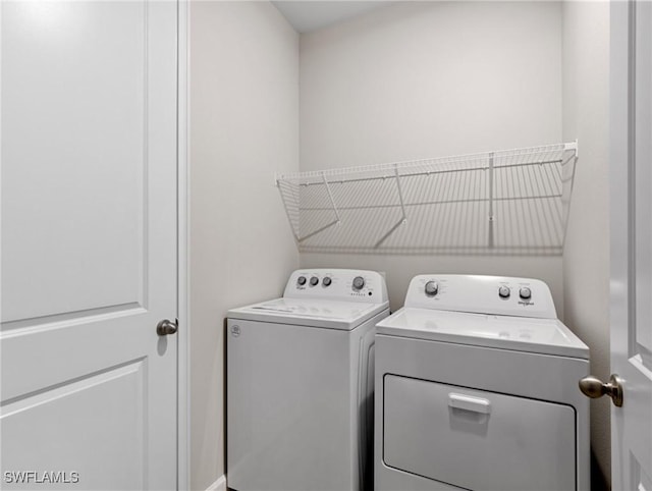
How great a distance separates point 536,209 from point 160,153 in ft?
5.90

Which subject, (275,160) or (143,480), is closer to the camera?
(143,480)

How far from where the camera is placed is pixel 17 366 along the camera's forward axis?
3.03 feet

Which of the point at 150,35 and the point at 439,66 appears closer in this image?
the point at 150,35

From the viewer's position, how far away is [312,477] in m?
1.48

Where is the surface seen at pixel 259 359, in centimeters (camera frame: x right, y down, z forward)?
(-31, 53, 160)

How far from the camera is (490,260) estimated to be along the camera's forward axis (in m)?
1.88

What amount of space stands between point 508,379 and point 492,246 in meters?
0.89

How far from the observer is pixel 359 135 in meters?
2.21

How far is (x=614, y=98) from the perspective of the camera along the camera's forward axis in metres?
0.76

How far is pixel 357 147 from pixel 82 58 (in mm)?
1495

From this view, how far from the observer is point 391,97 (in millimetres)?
2123

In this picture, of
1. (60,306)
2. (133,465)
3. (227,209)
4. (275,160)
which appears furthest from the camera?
(275,160)

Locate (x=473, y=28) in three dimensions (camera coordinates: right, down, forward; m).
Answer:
(0.82, -1.21, 1.92)

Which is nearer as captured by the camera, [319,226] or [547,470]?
[547,470]

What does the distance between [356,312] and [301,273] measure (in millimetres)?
612

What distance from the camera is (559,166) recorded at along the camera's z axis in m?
1.75

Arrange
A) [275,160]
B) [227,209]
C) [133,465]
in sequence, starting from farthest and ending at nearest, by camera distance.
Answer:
[275,160], [227,209], [133,465]

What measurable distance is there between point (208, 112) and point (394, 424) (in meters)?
1.56

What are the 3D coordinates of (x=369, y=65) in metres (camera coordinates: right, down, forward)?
(0.28, -1.14, 2.19)

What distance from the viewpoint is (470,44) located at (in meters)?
1.93

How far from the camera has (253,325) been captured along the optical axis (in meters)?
1.62

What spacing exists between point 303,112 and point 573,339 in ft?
6.60
